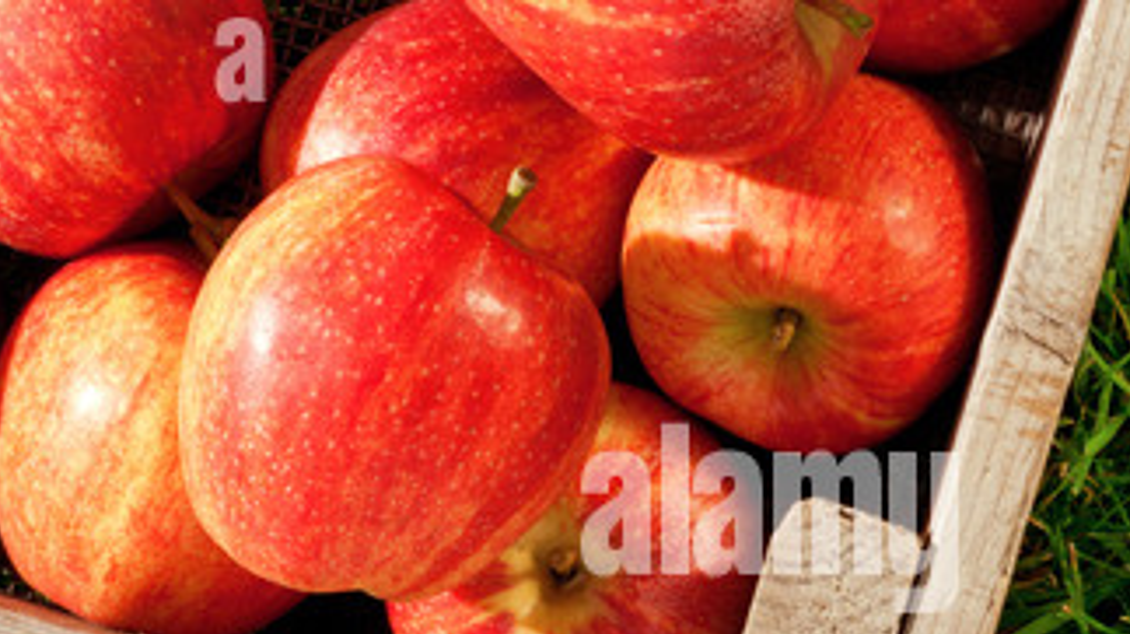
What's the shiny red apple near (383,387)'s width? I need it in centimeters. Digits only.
7.0

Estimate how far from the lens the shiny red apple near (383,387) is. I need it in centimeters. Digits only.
41.9

